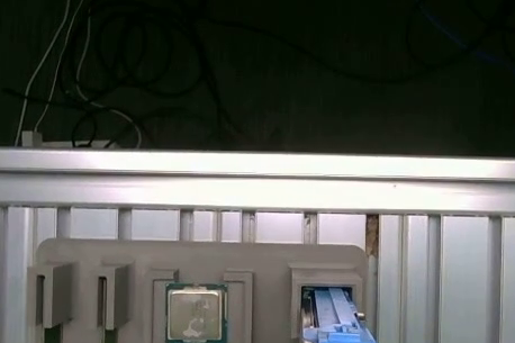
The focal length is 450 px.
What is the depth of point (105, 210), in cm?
28.5
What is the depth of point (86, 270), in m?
0.273
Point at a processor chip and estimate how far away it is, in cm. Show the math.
Pixel: (196, 305)
Opposite edges: (166, 314), (225, 314)
Apparent size = 225 − 166 = 59 px
True size ≈ 3.5 cm
Distance from the camera = focal length × true size ÷ apparent size = 450 × 3.5 ÷ 59 = 26.7 cm
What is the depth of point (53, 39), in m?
1.127
